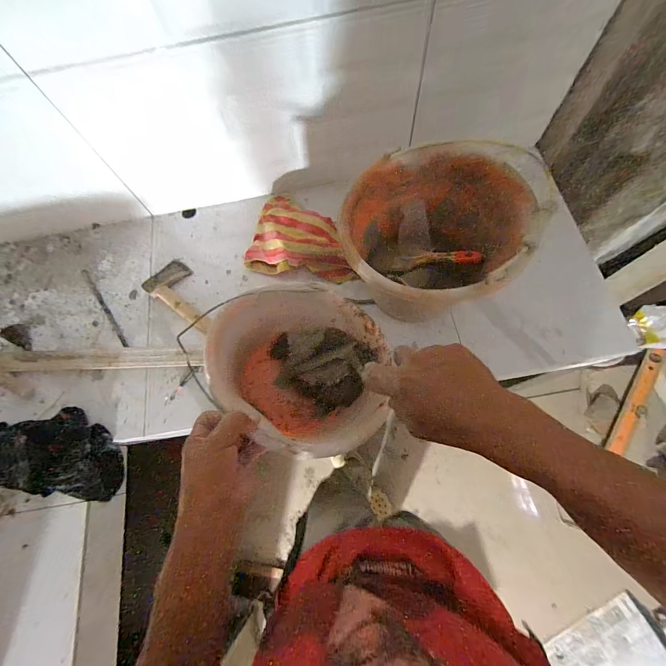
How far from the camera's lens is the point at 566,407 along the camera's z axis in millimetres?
1388

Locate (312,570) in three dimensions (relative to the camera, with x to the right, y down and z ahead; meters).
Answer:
(-0.028, 0.325, 0.432)

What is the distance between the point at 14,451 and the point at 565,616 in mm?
1721

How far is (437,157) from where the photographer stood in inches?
20.55

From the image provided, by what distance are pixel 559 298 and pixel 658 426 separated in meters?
1.235

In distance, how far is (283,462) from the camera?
4.347 feet

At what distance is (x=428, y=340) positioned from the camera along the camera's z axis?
61.9 cm

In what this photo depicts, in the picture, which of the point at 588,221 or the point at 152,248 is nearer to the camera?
the point at 152,248

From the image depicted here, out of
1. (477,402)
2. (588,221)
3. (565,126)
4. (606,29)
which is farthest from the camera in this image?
(588,221)

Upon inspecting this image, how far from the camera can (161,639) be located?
26.9 cm

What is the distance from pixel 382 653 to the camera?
0.232 m

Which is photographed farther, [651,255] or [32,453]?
[651,255]

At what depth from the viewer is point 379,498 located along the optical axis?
1258 millimetres

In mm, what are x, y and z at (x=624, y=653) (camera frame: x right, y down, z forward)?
(995, 1094, 1080)

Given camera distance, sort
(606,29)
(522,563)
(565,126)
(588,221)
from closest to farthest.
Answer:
(606,29)
(565,126)
(588,221)
(522,563)

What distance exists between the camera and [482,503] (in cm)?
127.4

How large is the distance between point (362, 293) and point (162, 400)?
43.5 cm

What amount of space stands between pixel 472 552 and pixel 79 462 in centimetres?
133.2

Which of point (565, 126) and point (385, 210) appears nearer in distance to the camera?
point (385, 210)

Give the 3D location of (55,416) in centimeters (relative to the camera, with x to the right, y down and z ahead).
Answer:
(-51.4, 15.5, 58.6)

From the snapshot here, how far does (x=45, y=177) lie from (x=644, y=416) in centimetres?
238.0

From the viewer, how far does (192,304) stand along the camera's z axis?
649mm

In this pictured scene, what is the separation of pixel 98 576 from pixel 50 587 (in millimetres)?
64
